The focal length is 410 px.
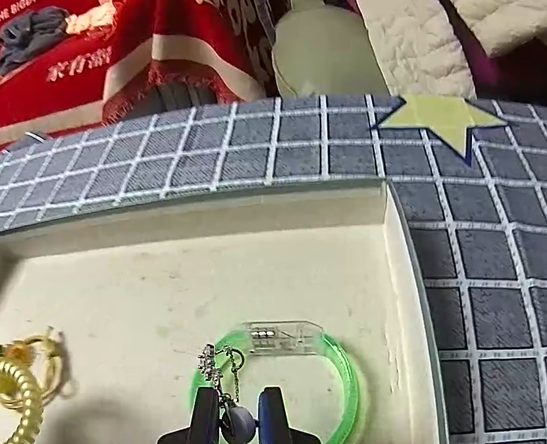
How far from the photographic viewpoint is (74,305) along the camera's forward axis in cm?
22.7

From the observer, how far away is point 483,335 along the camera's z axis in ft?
0.592

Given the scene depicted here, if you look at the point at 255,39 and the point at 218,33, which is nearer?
the point at 218,33

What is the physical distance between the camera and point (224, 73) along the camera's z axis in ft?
2.610

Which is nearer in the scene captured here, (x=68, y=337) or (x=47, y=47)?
(x=68, y=337)

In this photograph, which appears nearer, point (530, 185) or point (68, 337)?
point (68, 337)

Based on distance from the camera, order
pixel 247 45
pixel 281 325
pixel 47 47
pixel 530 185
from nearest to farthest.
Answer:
pixel 281 325, pixel 530 185, pixel 247 45, pixel 47 47

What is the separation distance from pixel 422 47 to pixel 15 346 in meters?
0.552

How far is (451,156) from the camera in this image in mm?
278

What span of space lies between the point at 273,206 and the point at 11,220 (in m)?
0.247

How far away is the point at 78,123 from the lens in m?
0.913

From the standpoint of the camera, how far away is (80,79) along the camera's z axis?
0.874m

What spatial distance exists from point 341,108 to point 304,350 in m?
0.220

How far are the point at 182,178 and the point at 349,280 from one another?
0.504 ft

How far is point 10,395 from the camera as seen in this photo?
0.577 feet

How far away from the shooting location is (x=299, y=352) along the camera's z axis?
18.7 centimetres

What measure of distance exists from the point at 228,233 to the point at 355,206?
0.077m

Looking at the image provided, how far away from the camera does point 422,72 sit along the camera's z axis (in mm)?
484

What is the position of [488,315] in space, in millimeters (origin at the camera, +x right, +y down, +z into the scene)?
(114, 43, 187)

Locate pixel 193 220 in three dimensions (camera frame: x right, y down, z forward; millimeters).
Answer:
(-48, -2, 240)

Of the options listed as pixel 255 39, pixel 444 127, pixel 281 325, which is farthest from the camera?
pixel 255 39

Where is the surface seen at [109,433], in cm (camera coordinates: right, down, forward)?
(-8.0, 10.2, 16.7)

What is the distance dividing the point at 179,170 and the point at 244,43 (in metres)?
0.612
